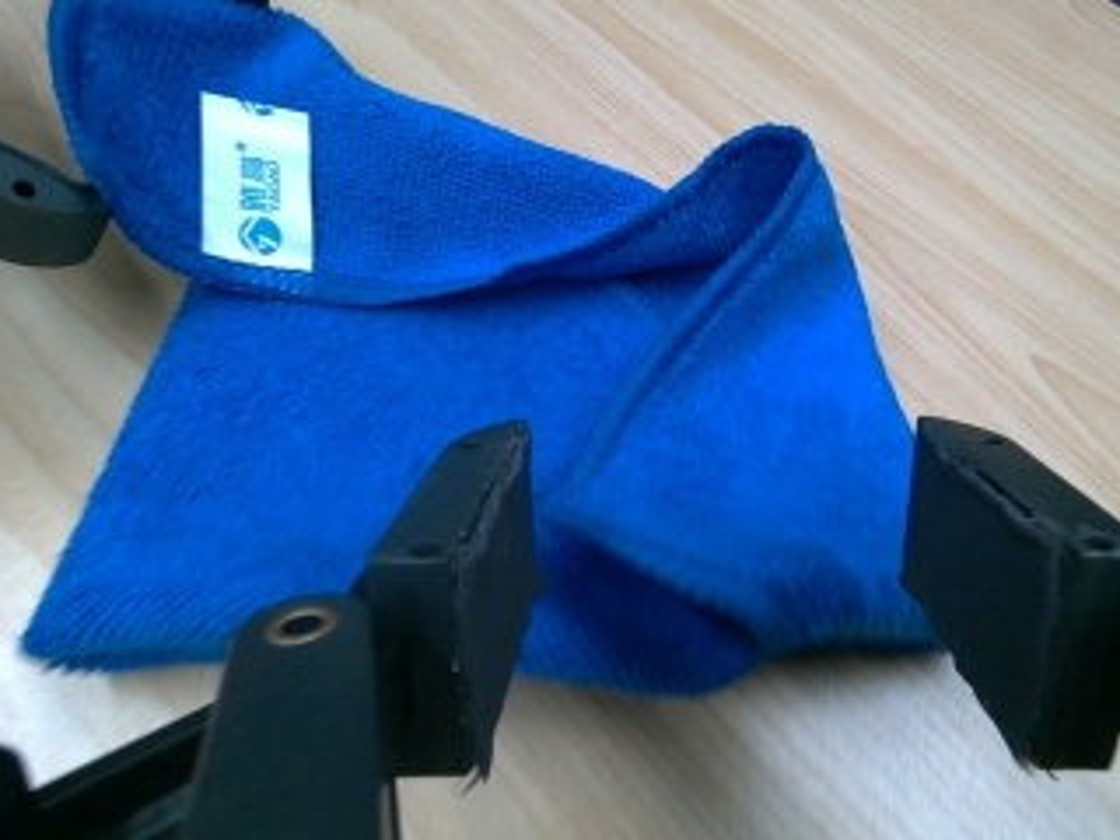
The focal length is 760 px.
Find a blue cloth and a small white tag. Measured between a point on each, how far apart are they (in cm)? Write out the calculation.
Blue cloth: pixel (572, 299), depth ≈ 17.8 cm
Small white tag: pixel (253, 134), depth ≈ 16.0 cm
Offset across the image ≈ 7.3 cm
Depth offset = 17.8 - 16.0 = 1.8 cm
Straight-line distance = sqrt(offset across the image^2 + depth offset^2) = sqrt(7.3^2 + 1.8^2) = 7.5 cm
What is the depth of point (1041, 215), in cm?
22.6
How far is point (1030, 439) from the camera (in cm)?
18.1
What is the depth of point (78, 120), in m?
0.143
